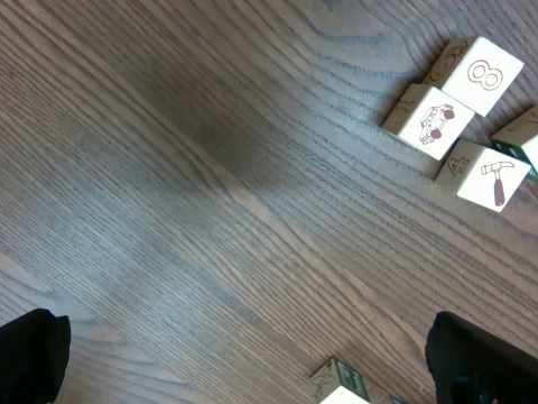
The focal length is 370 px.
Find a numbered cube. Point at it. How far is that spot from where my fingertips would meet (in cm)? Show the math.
Where the fingertips would meet: at (231, 332), depth ≈ 9.5 cm
Numbered cube: at (474, 72), depth ≈ 18.6 cm
Ahead = object depth - fingertip depth = 18.6 - 9.5 = 9.1 cm
Right of the fingertips ≈ 12.4 cm
Down from the fingertips ≈ -10.1 cm
Straight-line distance = sqrt(ahead^2 + right^2 + down^2) = sqrt(9.1^2 + 12.4^2 + (-10.1)^2) = 18.4 cm
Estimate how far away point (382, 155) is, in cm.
23.4
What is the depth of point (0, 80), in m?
0.23
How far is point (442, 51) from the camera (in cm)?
21.1
